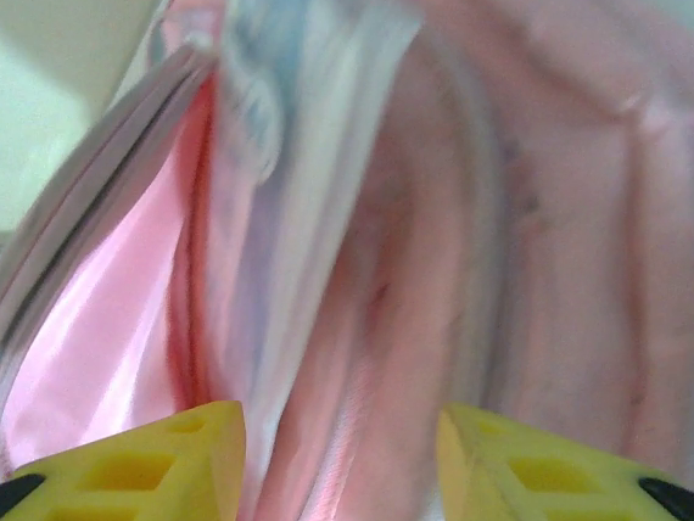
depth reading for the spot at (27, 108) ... 0.558 m
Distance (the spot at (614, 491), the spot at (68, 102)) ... 0.674 m
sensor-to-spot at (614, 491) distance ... 0.062 m
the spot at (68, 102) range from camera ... 0.574 m
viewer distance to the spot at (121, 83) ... 0.575 m
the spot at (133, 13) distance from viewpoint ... 0.498 m
